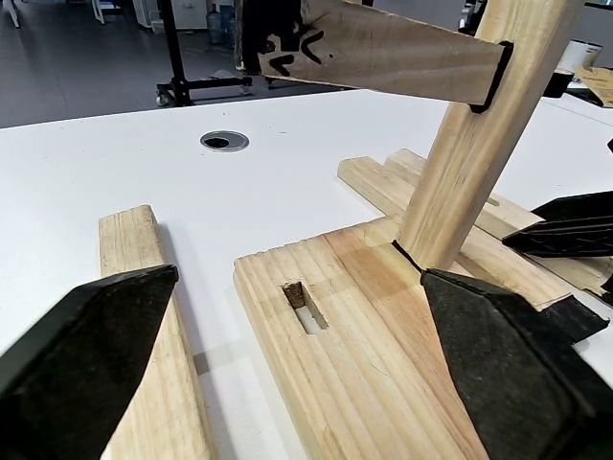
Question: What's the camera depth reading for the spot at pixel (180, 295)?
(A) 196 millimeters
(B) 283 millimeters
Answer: (A) 196 millimeters

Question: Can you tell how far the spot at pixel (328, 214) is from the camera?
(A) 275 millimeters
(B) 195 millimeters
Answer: (A) 275 millimeters

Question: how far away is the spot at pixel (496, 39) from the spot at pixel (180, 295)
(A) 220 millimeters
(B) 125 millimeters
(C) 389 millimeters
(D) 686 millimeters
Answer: (A) 220 millimeters

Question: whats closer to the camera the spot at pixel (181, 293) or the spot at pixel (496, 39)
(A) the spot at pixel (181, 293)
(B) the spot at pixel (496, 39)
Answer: (B) the spot at pixel (496, 39)

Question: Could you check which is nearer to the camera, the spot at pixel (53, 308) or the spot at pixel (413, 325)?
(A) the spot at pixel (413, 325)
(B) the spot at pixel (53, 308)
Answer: (B) the spot at pixel (53, 308)

